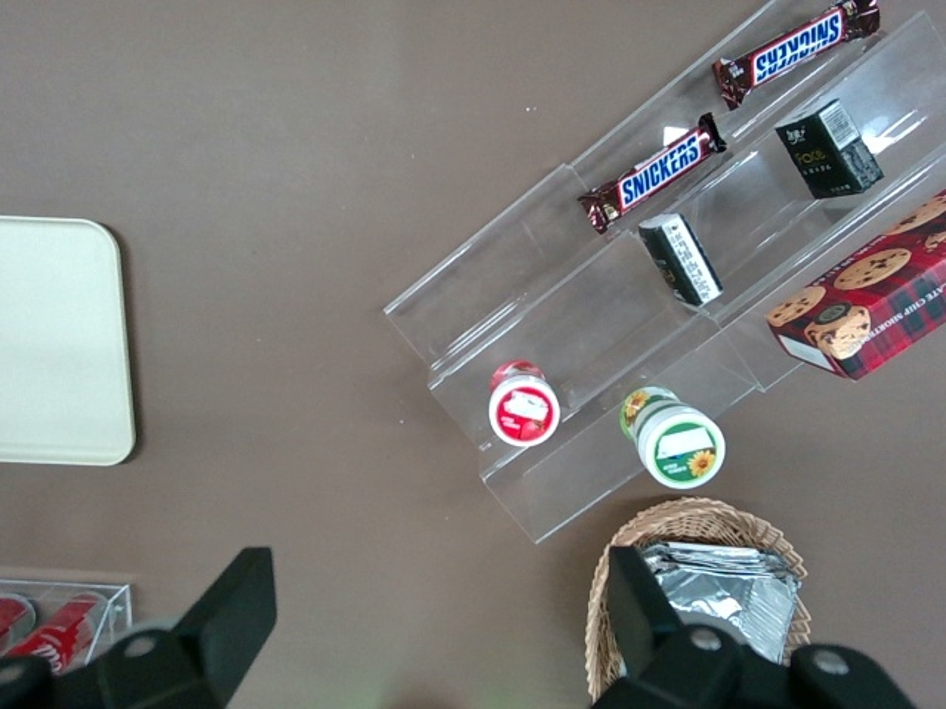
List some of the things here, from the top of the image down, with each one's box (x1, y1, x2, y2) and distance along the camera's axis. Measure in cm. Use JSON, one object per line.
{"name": "clear acrylic stepped rack", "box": [386, 0, 946, 541], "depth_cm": 59.0}
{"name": "chocolate bar", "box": [578, 114, 726, 233], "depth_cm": 50.3}
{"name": "chocolate bar", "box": [639, 214, 723, 306], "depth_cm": 43.2}
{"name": "white tub red label", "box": [489, 375, 560, 446], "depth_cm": 40.3}
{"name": "wicker basket", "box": [585, 498, 811, 700], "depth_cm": 62.1}
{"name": "silver foil package", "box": [642, 542, 801, 663], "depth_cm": 58.0}

